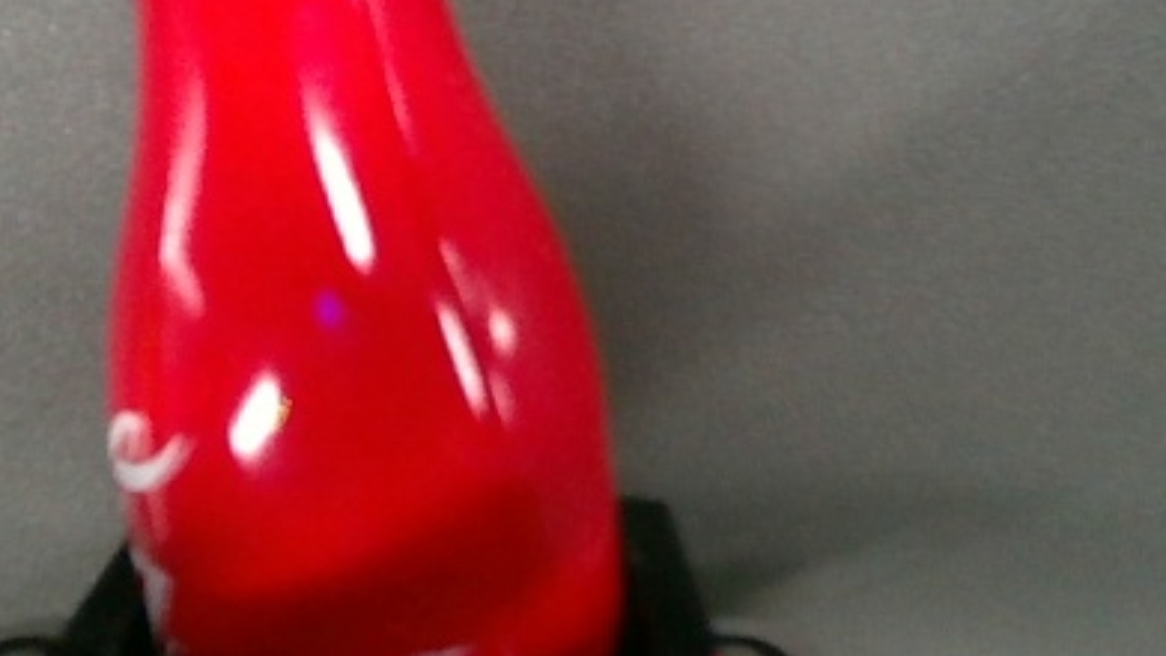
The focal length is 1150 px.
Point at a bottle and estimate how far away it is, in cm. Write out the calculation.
Location: (356, 404)
Edges: (121, 255), (542, 207)
Apparent size = √((542 - 121)² + (255 - 207)²) = 424 px
Physical size ≈ 4.1 cm
Distance = focal length · physical size / apparent size = 1150 · 4.1 / 424 = 11.1 cm
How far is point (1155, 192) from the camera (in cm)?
14.2
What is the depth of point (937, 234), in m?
0.144
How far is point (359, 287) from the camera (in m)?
0.104
